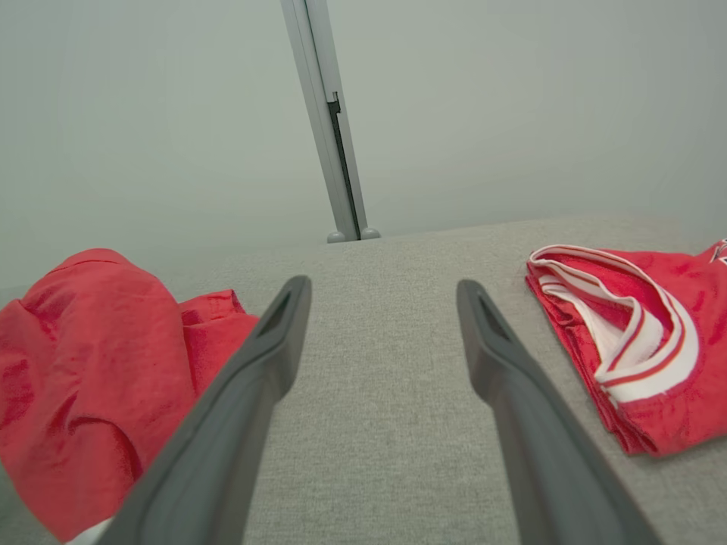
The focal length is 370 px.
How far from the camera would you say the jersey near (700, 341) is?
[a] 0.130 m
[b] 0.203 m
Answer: [b] 0.203 m
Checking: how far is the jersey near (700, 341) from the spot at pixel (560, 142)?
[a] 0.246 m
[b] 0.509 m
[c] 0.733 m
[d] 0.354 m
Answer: [b] 0.509 m
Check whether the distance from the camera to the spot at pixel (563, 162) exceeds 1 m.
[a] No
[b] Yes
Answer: [a] No
